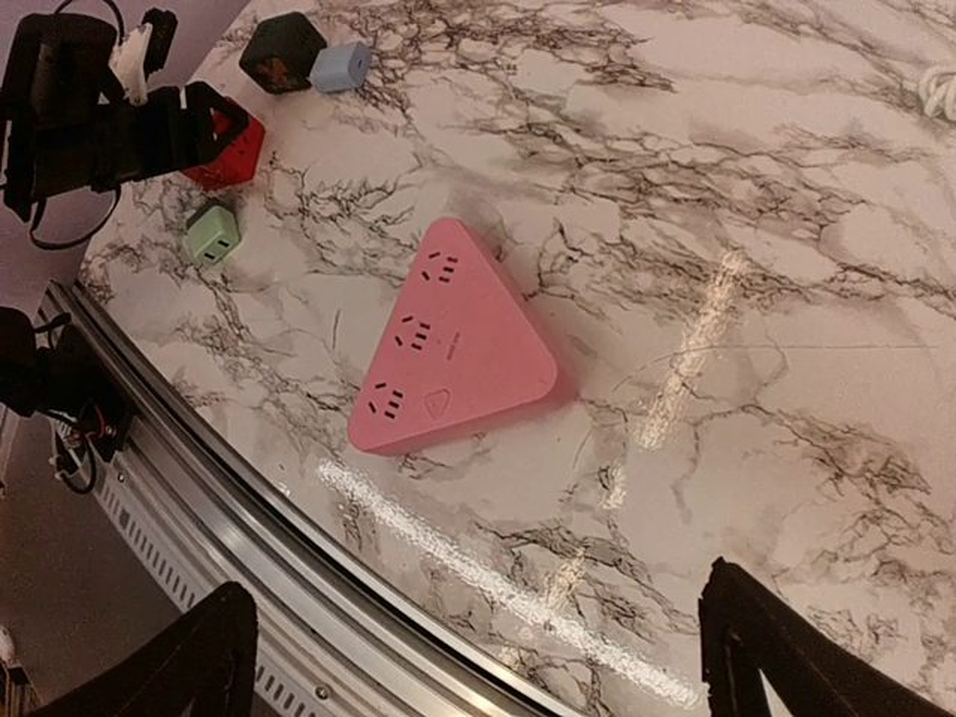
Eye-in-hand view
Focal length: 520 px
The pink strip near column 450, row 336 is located 200 mm from the end effector's fingertips.
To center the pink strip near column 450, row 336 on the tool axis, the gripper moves 9 mm to the left and 28 mm down.
